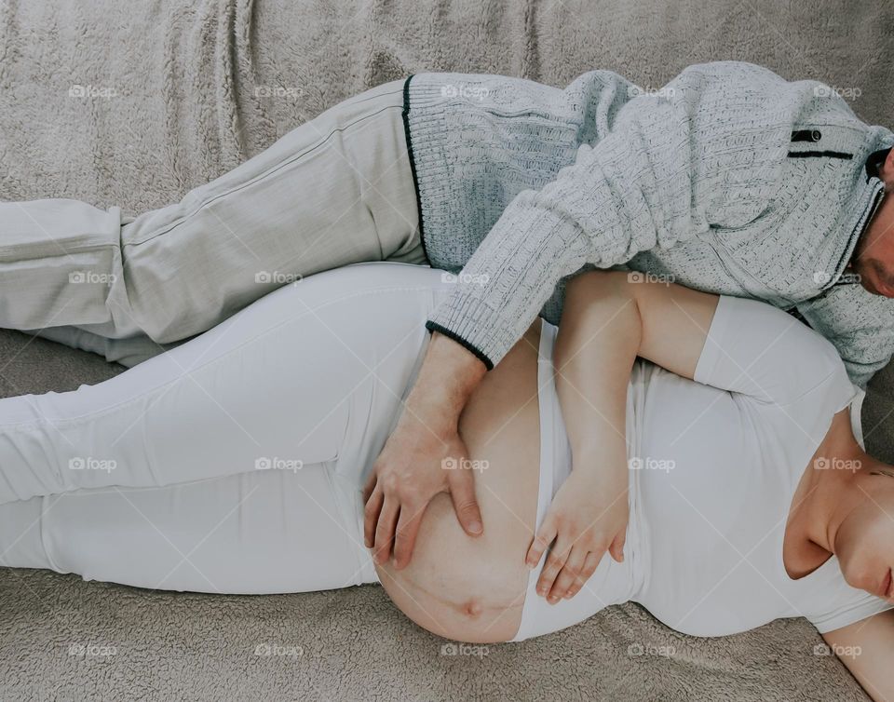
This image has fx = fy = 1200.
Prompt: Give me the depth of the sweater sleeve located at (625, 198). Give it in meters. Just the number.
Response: 1.25

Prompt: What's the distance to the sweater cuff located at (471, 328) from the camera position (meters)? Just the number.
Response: 1.24

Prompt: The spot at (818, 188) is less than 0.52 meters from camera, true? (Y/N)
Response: N

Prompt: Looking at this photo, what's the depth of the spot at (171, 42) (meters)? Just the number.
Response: 1.53

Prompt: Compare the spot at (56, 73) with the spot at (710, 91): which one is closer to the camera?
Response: spot at (710, 91)

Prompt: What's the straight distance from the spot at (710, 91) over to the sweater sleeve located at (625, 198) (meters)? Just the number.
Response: 0.16

